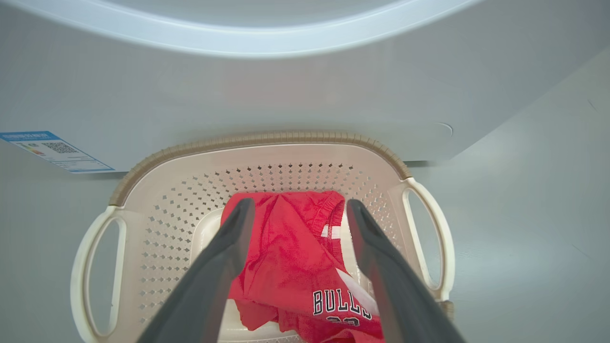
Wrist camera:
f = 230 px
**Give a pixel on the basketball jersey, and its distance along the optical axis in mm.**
<286, 247>, 243mm

